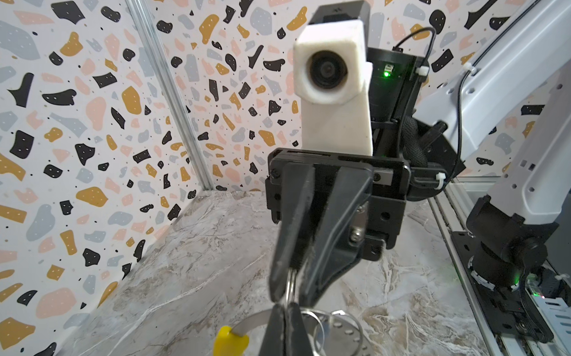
> Camera distance of the surface at (136, 28)? Answer in cm.
62.5 cm
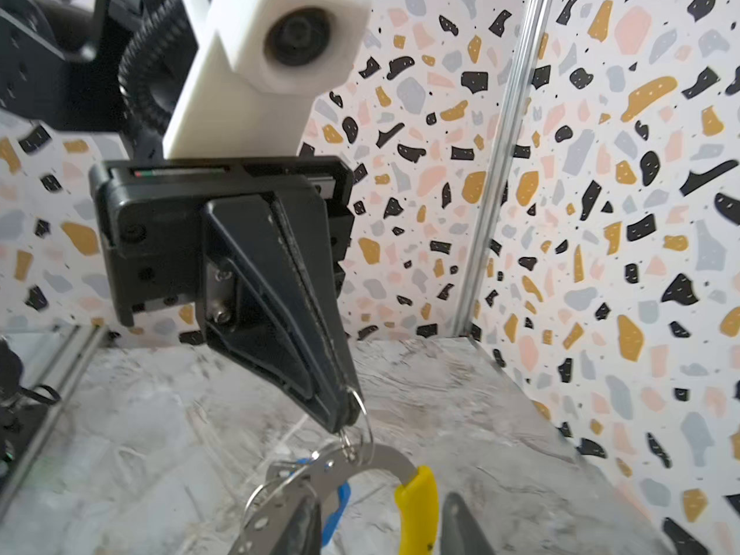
> Camera distance of the surface at (55, 18)? Answer in cm.
19.6 cm
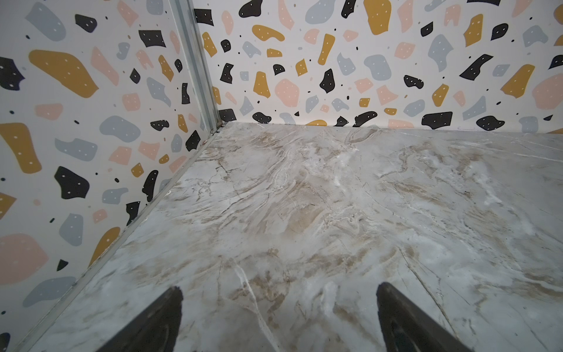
> Camera distance of the surface at (322, 272)? Answer in cm.
20.5 cm
